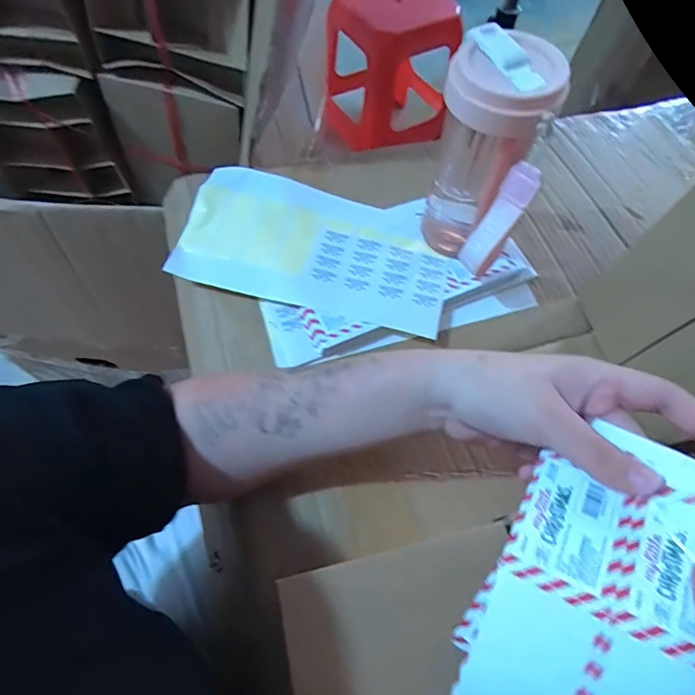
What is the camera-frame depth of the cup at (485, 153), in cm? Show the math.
Opposite edges: (551, 42), (426, 242)
Real span across the view ≈ 20.2 cm
Span in the image = √((551 - 426)² + (242 - 42)²) = 236 px
Focal length ≈ 460 px
Distance = focal length × real span / span in the image = 460 × 20.2 / 236 = 39.4 cm
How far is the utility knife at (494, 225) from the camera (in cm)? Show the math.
Opposite edges: (532, 165), (468, 271)
Real span across the view ≈ 10.2 cm
Span in the image = √((532 - 468)² + (271 - 165)²) = 124 px
Distance = focal length × real span / span in the image = 460 × 10.2 / 124 = 37.8 cm
